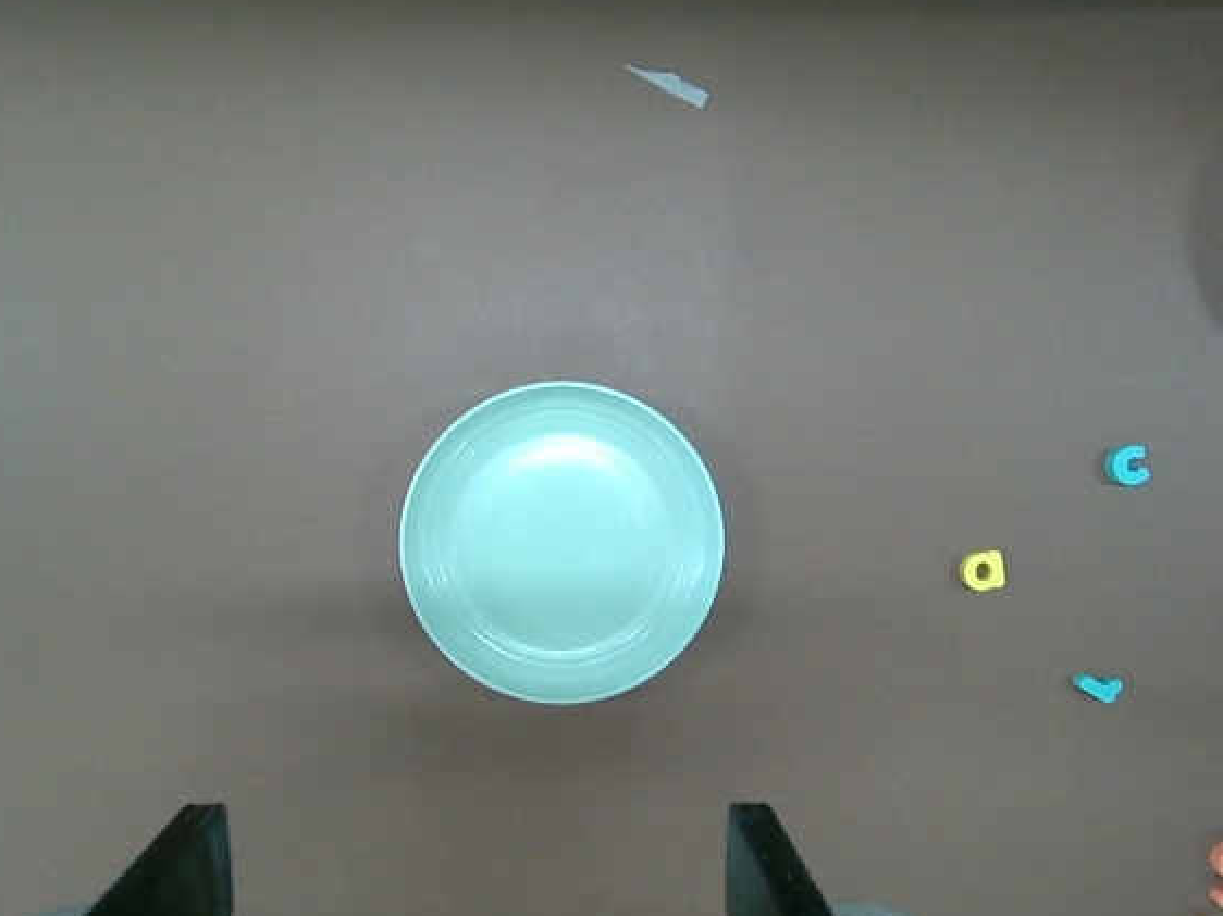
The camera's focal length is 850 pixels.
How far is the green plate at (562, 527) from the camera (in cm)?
52.0
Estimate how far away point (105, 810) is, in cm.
55.5
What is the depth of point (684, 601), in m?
0.52
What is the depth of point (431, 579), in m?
0.52
